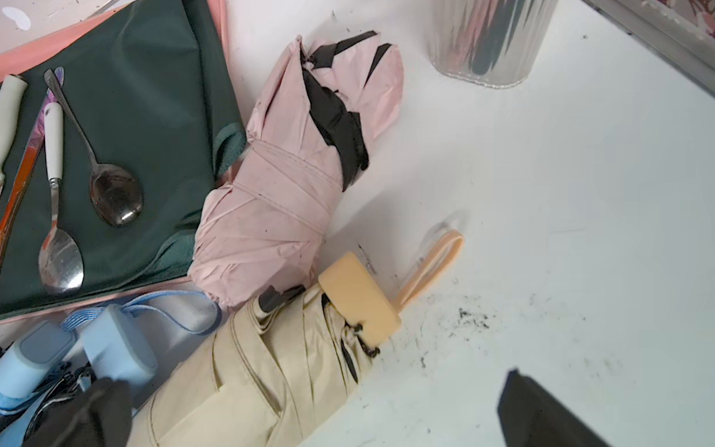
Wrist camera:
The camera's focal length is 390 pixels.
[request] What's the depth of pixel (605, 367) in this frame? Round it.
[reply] 22 cm
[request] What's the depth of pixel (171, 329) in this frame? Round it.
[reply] 27 cm
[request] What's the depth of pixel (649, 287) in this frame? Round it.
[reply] 23 cm
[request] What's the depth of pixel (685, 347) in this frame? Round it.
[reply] 22 cm
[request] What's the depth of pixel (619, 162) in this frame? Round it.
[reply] 25 cm
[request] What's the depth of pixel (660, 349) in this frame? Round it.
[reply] 22 cm
